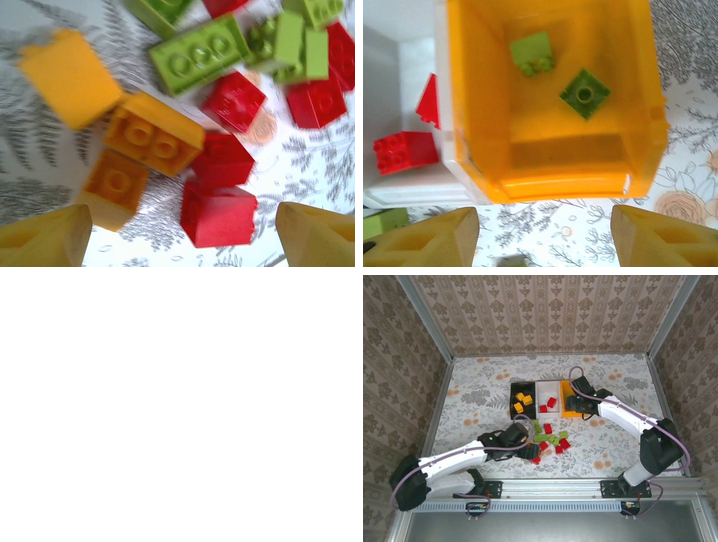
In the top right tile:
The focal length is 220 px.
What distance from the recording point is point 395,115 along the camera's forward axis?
22.3cm

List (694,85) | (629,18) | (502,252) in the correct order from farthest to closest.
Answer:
(502,252) → (694,85) → (629,18)

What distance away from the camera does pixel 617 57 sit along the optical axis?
0.163m

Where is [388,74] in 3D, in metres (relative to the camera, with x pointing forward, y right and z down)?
(0.220, -0.158, -0.060)

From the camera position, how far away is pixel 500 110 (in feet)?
0.605

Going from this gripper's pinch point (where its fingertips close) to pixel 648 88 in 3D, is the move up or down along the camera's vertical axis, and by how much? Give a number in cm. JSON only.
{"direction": "up", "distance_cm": 5.9}

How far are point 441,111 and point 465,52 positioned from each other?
0.041 m

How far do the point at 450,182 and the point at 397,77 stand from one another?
0.467 feet

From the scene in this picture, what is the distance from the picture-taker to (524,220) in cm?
20.5

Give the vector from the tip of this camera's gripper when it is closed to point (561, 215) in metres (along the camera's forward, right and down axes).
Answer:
(0.105, 0.016, 0.040)

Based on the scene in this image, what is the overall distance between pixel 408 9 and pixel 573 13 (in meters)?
0.142

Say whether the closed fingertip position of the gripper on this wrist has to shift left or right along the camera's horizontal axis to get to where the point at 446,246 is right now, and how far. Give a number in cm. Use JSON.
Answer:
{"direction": "left", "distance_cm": 3.0}

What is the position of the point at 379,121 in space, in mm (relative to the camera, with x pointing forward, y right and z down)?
(205, -155, -11)

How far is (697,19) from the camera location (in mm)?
182

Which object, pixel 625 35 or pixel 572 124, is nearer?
pixel 625 35

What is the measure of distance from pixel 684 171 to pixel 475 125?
17.2 cm

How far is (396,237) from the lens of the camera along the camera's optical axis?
6.6cm

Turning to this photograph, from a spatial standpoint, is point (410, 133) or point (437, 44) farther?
point (410, 133)

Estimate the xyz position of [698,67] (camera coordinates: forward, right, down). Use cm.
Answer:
(18.1, 13.2, -5.5)

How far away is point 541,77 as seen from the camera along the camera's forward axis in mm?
201

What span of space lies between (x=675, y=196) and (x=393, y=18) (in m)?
0.290

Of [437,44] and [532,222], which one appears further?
[532,222]

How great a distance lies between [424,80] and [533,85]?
120 millimetres

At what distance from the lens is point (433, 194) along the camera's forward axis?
7.04 inches

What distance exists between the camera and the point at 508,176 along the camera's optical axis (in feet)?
0.552

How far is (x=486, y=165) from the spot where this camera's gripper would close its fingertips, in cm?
6.9

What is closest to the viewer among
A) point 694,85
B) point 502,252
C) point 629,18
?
point 629,18
